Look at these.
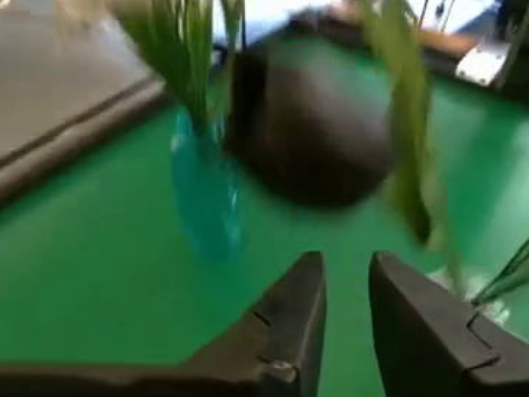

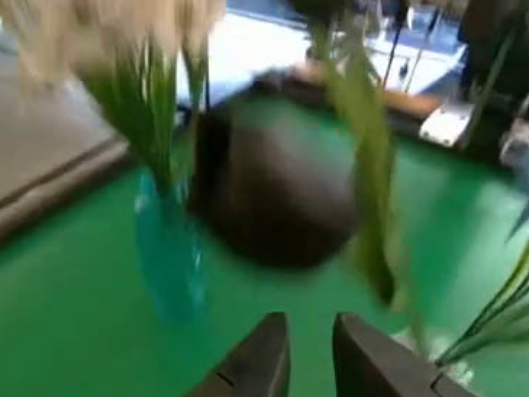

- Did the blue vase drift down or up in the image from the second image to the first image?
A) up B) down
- A
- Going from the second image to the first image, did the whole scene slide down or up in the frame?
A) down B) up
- B
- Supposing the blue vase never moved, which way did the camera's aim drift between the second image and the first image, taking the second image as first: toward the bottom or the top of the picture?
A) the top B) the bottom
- B
